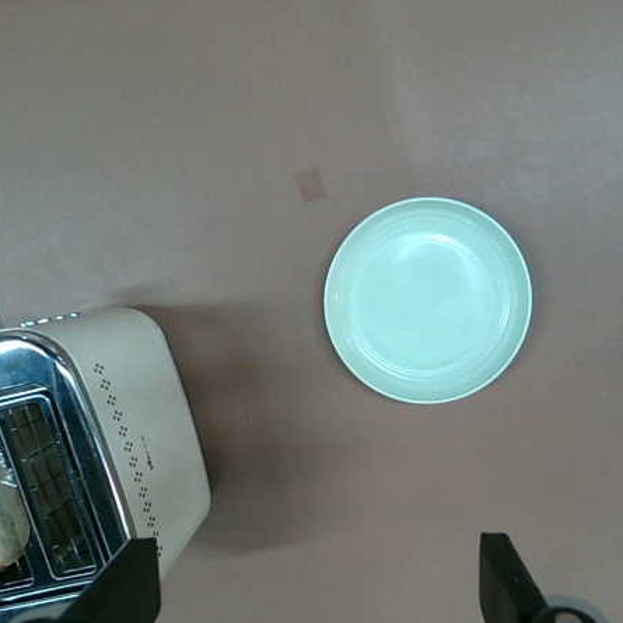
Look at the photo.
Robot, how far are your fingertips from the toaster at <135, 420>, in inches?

about 13.1 inches

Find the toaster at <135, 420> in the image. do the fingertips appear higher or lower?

lower

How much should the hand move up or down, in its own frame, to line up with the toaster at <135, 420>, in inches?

down: 1.1 inches

